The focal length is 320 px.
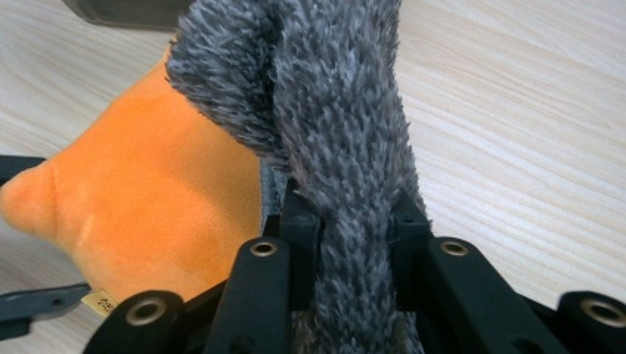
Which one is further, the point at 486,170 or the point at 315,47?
the point at 486,170

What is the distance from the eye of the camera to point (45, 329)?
6.75 inches

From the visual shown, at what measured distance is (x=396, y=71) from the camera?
0.813 feet

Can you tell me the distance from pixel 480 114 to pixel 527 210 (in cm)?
7.6

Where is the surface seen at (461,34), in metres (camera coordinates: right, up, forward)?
(0.125, 0.120, 0.265)

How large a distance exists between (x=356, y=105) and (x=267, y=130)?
27 millimetres

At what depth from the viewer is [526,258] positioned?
198 mm

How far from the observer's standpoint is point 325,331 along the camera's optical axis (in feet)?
0.240

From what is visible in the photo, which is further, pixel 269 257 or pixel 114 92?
pixel 114 92

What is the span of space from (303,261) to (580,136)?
259 mm

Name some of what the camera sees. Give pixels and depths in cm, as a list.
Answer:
- grey cloth [325, 111]: 7.2 cm

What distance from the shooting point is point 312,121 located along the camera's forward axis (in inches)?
2.88

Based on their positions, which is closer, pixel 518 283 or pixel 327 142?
pixel 327 142

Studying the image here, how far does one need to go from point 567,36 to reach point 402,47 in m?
0.145

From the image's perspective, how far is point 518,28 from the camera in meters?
0.270

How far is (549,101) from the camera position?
0.801 feet

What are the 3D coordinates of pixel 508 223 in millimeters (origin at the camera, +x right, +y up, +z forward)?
(127, -29, 206)

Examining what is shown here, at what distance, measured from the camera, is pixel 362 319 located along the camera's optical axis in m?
0.072
